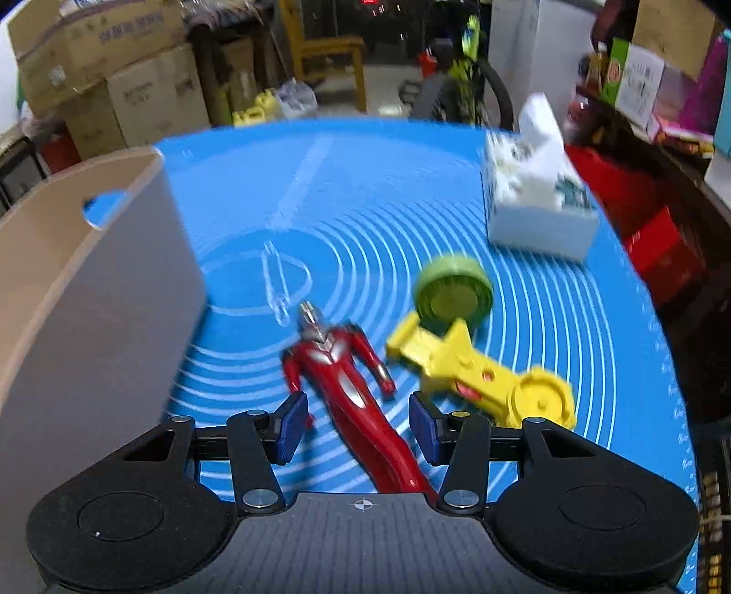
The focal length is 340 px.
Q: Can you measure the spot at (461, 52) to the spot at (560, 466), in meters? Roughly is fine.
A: 0.94 meters.
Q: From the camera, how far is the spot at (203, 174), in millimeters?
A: 365 millimeters.
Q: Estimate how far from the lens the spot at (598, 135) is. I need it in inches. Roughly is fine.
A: 30 inches.
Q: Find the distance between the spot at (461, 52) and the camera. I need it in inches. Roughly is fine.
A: 25 inches.
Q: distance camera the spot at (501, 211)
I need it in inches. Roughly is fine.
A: 9 inches.
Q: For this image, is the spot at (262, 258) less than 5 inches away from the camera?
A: No.
